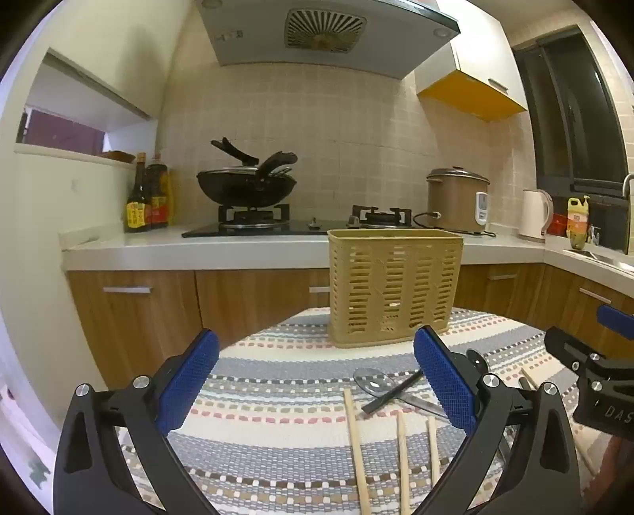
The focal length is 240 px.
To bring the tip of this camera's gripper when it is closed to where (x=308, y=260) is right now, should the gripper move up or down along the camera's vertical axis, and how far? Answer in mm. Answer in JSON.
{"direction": "up", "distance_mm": 38}

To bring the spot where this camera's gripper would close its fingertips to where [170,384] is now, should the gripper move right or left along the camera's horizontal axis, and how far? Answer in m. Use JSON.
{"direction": "left", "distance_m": 0.049}

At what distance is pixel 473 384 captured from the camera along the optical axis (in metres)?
0.06

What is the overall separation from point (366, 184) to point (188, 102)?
36.48 inches

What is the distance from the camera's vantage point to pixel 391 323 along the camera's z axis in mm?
309

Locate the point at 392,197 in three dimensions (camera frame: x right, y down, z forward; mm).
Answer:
(354, -304, 1079)

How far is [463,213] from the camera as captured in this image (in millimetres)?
780

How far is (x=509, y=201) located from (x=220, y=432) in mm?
1521

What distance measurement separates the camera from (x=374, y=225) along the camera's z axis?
28.98 inches

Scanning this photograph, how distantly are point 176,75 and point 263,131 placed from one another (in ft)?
1.92

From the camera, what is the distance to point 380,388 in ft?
0.76

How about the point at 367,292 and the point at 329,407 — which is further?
the point at 367,292

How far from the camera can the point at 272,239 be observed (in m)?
0.47

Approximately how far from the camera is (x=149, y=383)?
0.197ft

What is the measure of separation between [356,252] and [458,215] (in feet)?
2.39

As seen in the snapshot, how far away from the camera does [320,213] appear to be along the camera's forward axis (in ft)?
3.44

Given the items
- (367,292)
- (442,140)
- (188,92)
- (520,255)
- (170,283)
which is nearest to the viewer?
(367,292)

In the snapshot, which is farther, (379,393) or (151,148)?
(151,148)

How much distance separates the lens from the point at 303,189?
1.01 meters

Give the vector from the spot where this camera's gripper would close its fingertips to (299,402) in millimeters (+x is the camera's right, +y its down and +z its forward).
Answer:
(-17, 106, 85)

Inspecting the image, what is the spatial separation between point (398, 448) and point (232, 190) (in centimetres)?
64.8

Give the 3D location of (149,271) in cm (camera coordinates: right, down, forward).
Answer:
(-34.5, 1.8, 42.0)

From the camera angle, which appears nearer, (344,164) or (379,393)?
(379,393)

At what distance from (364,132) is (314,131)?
0.23 m

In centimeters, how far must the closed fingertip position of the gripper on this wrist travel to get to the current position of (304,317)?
27.0

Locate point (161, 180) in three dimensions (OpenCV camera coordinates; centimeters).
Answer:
(-59.7, -31.6, 75.9)

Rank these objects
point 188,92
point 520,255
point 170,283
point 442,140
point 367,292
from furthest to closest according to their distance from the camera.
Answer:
point 442,140 → point 188,92 → point 520,255 → point 170,283 → point 367,292
